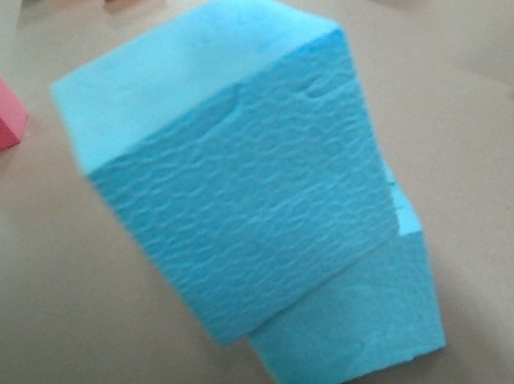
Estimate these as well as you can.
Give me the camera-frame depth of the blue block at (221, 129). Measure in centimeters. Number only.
10.7
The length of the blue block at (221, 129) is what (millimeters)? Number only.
83
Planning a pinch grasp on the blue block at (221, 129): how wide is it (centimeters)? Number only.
5.8
